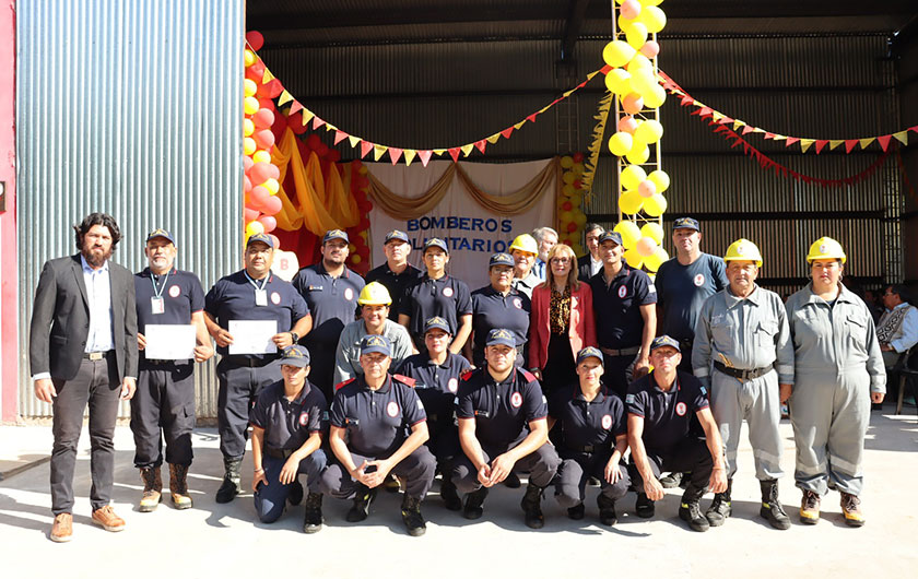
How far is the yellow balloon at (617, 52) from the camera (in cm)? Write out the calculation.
Edge pixels: (627, 42), (607, 65)
Actual size ≈ 28.4 cm
Size in pixels = √((627 - 607)² + (65 - 42)²) = 30 px
Focal length ≈ 670 px
Depth = focal length × actual size / size in pixels = 670 × 28.4 / 30 = 634.3 cm
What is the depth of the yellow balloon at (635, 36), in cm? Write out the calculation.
Edge pixels: (636, 21), (636, 50)
Actual size ≈ 27.1 cm
Size in pixels = 50 - 21 = 29 px
Depth = focal length × actual size / size in pixels = 670 × 27.1 / 29 = 626.1 cm
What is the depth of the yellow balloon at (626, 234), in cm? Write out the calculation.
Edge pixels: (620, 221), (636, 245)
Actual size ≈ 27.1 cm
Size in pixels = √((636 - 620)² + (245 - 221)²) = 29 px
Depth = focal length × actual size / size in pixels = 670 × 27.1 / 29 = 626.1 cm
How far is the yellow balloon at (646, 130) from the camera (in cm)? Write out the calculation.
Edge pixels: (634, 132), (663, 132)
Actual size ≈ 27.9 cm
Size in pixels = 663 - 634 = 29 px
Depth = focal length × actual size / size in pixels = 670 × 27.9 / 29 = 644.6 cm
